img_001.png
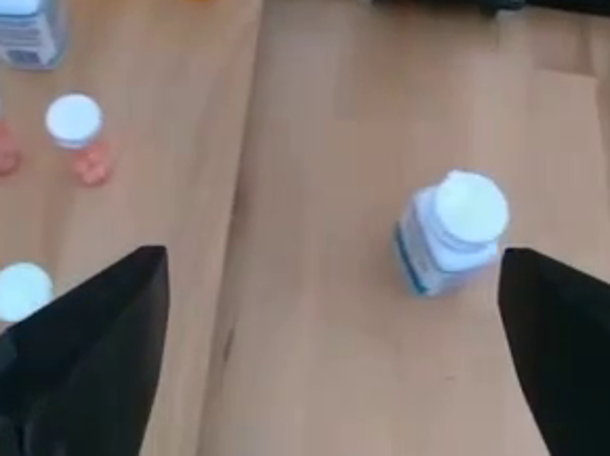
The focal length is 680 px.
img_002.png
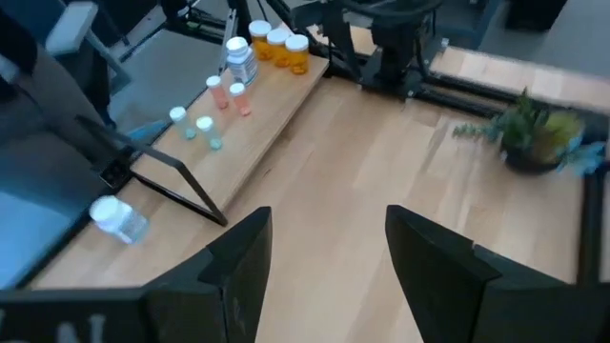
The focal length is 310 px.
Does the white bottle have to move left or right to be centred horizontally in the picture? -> right
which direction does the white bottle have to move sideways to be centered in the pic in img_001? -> left
